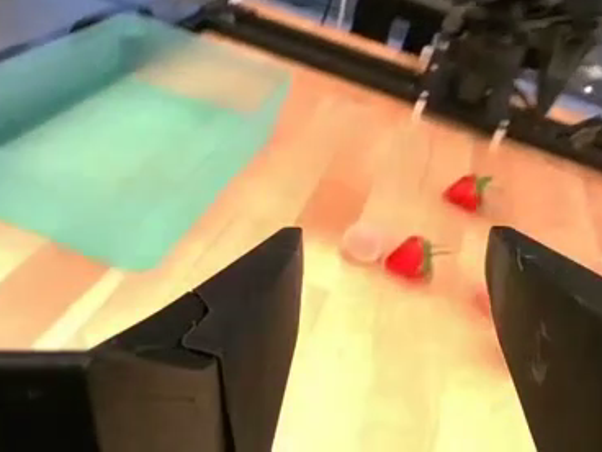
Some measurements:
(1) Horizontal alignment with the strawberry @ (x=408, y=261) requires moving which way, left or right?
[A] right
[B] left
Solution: [A]
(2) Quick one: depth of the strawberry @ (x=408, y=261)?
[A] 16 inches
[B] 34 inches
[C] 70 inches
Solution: [A]
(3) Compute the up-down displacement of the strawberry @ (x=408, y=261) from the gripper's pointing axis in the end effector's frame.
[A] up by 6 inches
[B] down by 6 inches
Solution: [B]
